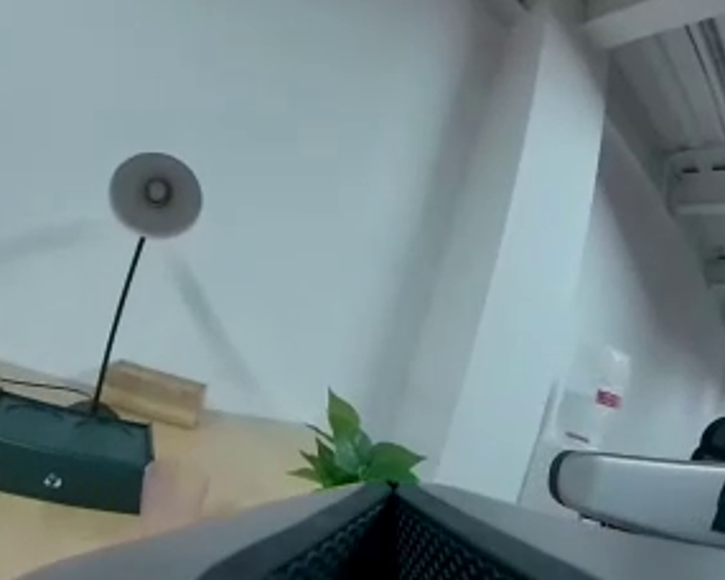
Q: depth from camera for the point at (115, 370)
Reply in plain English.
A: In camera coordinates, the point at (115, 370) has a depth of 29.3 inches.
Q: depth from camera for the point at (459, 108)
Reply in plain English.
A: In camera coordinates, the point at (459, 108) has a depth of 54.0 inches.
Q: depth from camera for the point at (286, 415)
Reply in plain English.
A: In camera coordinates, the point at (286, 415) has a depth of 42.7 inches.
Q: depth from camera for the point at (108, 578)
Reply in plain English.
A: In camera coordinates, the point at (108, 578) has a depth of 2.1 inches.
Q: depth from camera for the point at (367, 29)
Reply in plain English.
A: In camera coordinates, the point at (367, 29) has a depth of 45.2 inches.
